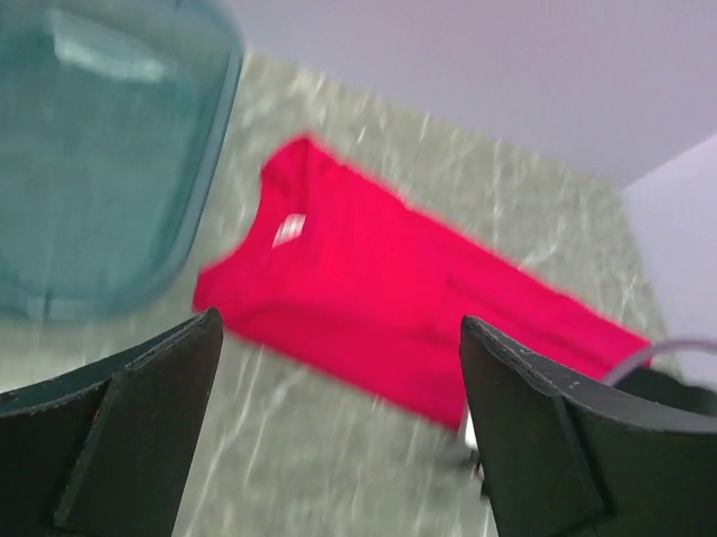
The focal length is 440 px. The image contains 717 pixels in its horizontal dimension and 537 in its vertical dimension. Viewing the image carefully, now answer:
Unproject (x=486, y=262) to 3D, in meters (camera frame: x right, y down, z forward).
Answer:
(0.180, -0.013, 0.610)

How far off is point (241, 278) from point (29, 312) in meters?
0.174

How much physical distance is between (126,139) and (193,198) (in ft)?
0.490

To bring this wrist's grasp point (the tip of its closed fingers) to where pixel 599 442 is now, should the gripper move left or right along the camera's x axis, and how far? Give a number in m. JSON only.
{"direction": "right", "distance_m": 0.042}

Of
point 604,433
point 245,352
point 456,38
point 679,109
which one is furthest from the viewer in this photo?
point 679,109

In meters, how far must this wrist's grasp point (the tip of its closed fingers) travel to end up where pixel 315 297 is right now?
0.304

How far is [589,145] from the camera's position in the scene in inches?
31.09

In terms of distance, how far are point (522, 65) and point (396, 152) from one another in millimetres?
221

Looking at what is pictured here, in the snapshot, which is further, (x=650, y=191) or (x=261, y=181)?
(x=650, y=191)

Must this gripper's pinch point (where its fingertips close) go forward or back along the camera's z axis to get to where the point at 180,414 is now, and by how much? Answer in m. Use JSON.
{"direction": "back", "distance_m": 0.033}

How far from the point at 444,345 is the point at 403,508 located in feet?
0.595

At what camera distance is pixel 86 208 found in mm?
395

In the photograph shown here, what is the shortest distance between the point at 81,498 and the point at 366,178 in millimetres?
516

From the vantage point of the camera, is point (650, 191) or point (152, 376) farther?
point (650, 191)

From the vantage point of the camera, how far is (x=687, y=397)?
269mm

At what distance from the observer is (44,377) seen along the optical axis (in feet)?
1.088

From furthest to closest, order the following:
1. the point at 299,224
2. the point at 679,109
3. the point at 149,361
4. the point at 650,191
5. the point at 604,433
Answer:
the point at 650,191
the point at 679,109
the point at 299,224
the point at 149,361
the point at 604,433

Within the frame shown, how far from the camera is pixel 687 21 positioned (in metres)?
0.574

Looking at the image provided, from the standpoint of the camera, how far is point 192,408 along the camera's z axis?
124 millimetres

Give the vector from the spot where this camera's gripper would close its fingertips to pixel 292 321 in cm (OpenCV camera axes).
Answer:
(-5.6, 3.1, 27.8)

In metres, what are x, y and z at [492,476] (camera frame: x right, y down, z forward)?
(0.036, 0.054, 0.115)

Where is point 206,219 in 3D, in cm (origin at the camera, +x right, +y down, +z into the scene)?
(-15.3, -5.3, 44.6)

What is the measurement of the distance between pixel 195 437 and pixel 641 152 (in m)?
0.939

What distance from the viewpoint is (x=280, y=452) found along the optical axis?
38.8cm

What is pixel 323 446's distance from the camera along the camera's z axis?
40.7 cm

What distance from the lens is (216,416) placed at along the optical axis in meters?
0.375

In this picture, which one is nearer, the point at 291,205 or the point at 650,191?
the point at 291,205
